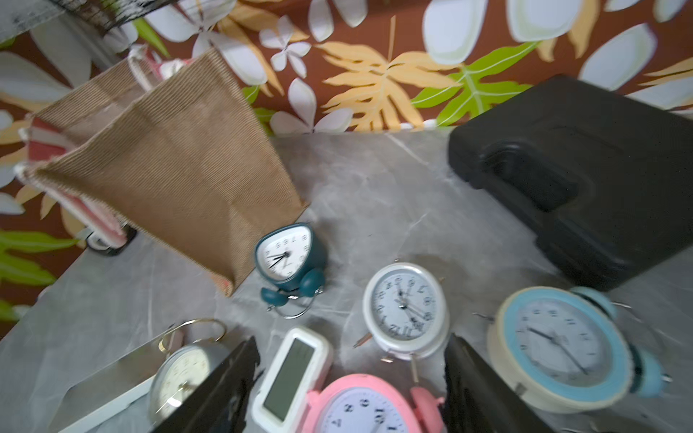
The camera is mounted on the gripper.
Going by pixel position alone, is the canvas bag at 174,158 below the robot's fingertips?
No.

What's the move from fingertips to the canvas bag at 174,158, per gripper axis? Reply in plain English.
About 18.6 centimeters to the left, 2.2 centimeters up and 19.6 centimeters forward.

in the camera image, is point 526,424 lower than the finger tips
Yes.

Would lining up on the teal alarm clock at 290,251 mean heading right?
No

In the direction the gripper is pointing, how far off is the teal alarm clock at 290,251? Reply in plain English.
About 20.8 centimeters, forward only.

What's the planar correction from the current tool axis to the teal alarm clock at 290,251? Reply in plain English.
Aligning the claw with the teal alarm clock at 290,251 in the gripper's own frame takes 7.6 centimeters to the left and 9.8 centimeters down.

